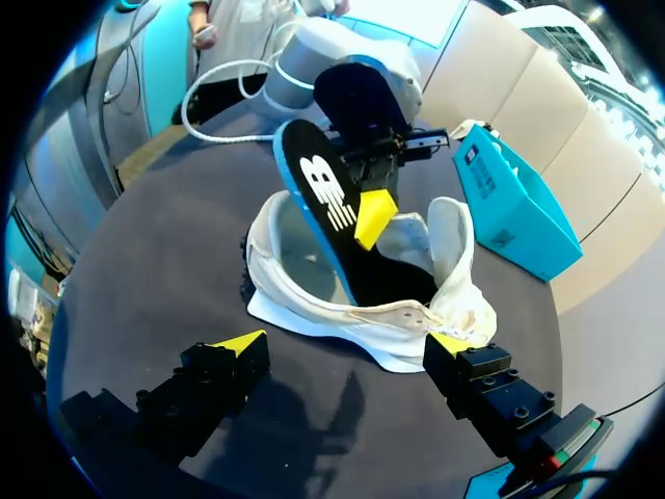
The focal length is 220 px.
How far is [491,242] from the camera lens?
35.5 cm

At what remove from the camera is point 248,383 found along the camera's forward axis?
0.07 meters

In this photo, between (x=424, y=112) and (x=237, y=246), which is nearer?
(x=237, y=246)

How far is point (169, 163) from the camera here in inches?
10.65

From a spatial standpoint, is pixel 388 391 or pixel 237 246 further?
pixel 237 246

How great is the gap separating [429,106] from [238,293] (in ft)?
6.56

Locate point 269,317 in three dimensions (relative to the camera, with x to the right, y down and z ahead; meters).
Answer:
(-0.076, 0.061, 0.200)

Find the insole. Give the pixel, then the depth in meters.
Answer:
[328,202], 0.124 meters

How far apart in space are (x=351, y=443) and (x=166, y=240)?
31.3 centimetres

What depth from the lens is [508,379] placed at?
5.6cm

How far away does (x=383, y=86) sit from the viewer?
0.443 ft

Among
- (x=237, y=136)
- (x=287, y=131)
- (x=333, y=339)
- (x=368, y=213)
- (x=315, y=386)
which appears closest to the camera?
(x=287, y=131)

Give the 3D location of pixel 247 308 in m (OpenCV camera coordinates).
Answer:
(-0.101, 0.053, 0.202)

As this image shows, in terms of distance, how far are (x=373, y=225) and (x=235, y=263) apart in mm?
166

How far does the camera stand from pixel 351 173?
0.598ft

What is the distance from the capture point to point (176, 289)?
0.607ft

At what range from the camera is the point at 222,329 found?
184 mm

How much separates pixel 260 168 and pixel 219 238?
14.5cm
